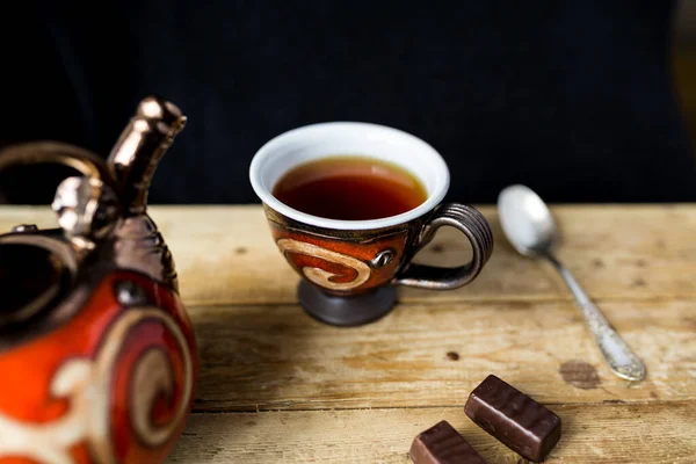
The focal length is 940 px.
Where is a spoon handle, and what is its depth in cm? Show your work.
Pixel: (603, 332)
Endpoints: (551, 255), (637, 379)
Size in the image = √((637 − 551)² + (379 − 255)²) = 151 px
Actual size ≈ 7.2 cm
Depth = focal length × actual size ÷ size in the image = 940 × 7.2 ÷ 151 = 44.8 cm
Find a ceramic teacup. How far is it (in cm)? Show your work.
Pixel: (363, 245)
Endpoints: (252, 161), (468, 282)
Size in the image = √((468 − 252)² + (282 − 161)²) = 248 px
Actual size ≈ 11.4 cm
Depth = focal length × actual size ÷ size in the image = 940 × 11.4 ÷ 248 = 43.2 cm
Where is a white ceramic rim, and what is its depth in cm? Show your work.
Pixel: (365, 140)
Endpoints: (249, 166), (447, 171)
Size in the image = √((447 − 249)² + (171 − 166)²) = 198 px
Actual size ≈ 9.5 cm
Depth = focal length × actual size ÷ size in the image = 940 × 9.5 ÷ 198 = 45.1 cm
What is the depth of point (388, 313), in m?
0.465
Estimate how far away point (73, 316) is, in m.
0.333
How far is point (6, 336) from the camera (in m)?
0.325
